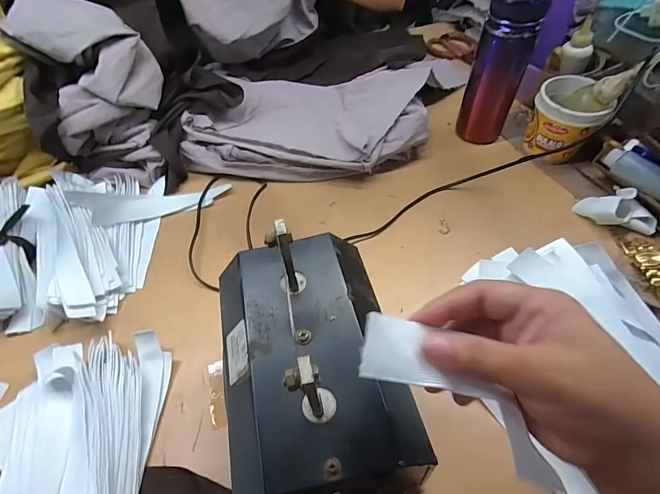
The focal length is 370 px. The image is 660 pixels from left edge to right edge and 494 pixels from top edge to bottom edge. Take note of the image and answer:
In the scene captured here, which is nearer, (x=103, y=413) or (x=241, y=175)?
(x=103, y=413)

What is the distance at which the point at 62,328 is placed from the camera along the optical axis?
45.2cm

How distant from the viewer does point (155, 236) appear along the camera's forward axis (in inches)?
21.25

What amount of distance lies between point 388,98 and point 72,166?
0.538 metres

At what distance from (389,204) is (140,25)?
45.7 cm

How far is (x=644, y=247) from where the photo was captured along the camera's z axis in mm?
474

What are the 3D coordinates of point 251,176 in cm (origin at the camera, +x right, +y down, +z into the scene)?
(-12.7, -11.3, 58.8)

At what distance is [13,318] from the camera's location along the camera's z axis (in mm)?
447

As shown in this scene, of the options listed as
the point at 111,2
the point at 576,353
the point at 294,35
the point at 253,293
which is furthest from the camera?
the point at 294,35

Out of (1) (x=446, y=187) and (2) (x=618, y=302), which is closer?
(2) (x=618, y=302)

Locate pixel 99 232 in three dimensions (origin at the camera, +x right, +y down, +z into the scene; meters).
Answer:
(-0.324, -0.020, 0.504)

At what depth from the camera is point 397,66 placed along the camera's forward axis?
658mm

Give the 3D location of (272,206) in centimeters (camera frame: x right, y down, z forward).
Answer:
(-8.5, -5.9, 53.4)

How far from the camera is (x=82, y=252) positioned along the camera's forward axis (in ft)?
1.554

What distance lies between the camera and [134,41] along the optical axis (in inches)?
20.15

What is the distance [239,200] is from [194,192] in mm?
88

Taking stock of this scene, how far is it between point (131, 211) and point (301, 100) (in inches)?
13.62

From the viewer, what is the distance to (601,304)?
1.236ft

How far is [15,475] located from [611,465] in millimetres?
447

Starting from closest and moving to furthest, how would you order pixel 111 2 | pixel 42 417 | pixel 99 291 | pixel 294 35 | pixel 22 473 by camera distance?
1. pixel 22 473
2. pixel 42 417
3. pixel 99 291
4. pixel 111 2
5. pixel 294 35

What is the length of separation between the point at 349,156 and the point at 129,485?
47.4 centimetres

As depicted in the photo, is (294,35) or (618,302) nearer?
(618,302)

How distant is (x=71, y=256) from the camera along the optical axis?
0.464 metres
